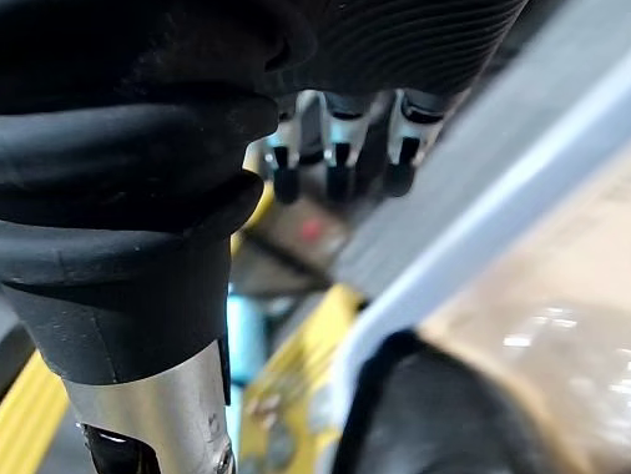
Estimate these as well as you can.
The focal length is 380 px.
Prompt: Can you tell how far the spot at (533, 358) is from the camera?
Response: approximately 25.6 cm

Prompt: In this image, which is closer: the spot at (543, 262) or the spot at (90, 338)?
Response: the spot at (90, 338)

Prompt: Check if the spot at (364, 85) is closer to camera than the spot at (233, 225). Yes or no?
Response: no

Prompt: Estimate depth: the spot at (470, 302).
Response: approximately 31.8 cm

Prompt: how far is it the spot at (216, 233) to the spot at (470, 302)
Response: approximately 29.8 cm

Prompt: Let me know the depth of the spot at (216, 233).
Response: approximately 6.3 cm

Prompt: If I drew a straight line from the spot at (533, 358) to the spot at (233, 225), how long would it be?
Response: approximately 26.0 cm

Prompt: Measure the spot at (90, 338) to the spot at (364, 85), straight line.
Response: approximately 7.8 cm

